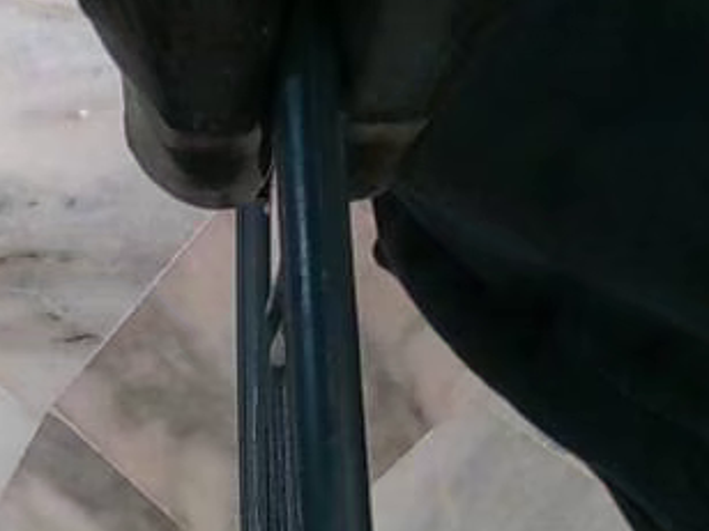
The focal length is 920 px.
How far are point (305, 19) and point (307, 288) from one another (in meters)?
0.021

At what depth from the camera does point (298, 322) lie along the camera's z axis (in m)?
0.065

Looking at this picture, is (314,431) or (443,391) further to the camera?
(443,391)

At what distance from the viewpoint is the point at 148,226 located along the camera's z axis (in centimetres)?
76.1

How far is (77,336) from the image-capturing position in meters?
0.794

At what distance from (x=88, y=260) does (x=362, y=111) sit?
72.4 cm

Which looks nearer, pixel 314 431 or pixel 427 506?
pixel 314 431

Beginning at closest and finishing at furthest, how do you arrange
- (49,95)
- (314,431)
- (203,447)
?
(314,431) < (49,95) < (203,447)

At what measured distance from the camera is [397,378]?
0.882m

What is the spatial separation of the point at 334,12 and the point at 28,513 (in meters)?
0.900

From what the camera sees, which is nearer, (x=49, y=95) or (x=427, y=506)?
(x=49, y=95)

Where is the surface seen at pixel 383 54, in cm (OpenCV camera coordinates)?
(0.2, -1.6, 6.9)

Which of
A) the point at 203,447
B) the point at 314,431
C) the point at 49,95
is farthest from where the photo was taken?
the point at 203,447

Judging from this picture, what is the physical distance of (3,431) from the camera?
2.695 feet

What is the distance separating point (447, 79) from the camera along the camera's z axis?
0.071m

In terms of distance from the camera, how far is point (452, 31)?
0.215 feet

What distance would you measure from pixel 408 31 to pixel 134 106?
2.5cm

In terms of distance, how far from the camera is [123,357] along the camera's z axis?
0.815 metres

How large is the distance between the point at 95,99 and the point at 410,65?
675 mm

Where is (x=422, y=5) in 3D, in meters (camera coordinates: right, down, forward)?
(0.004, -0.018, 0.064)

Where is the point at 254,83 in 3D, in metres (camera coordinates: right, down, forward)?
(-0.008, -0.014, 0.071)

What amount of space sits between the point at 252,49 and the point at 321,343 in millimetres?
22

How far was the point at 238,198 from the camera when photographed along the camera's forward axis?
0.091 meters
